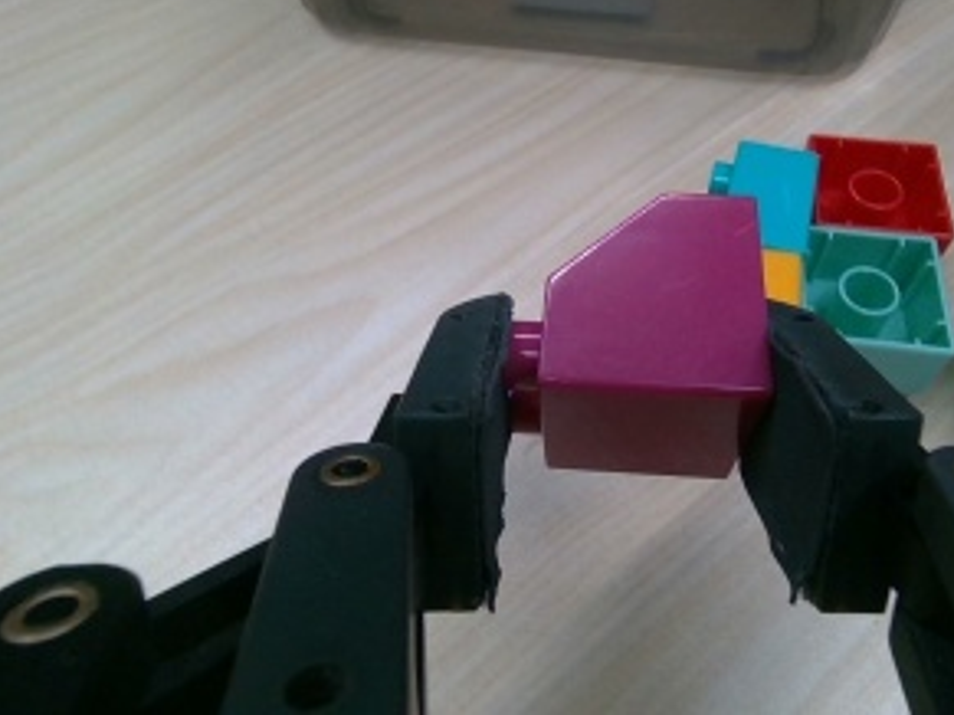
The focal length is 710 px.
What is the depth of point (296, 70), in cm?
24.0
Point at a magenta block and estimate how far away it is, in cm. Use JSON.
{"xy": [654, 342], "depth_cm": 9.0}
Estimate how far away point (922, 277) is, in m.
0.164
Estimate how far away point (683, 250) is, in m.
0.097
